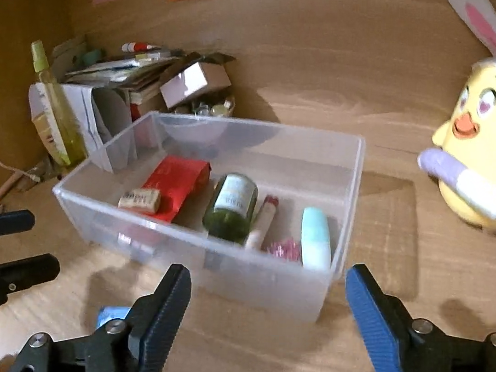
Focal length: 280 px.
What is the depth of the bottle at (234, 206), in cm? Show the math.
Real size ~ 3.8 cm
Edge pixels: (210, 199), (252, 212)
Size in pixels = sqrt((252 - 210)**2 + (212 - 199)**2) = 44 px
Depth = focal length * real size / size in pixels = 280 * 3.8 / 44 = 24.2 cm
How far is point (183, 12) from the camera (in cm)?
33.9
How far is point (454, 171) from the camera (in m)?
0.205
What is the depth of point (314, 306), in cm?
17.7
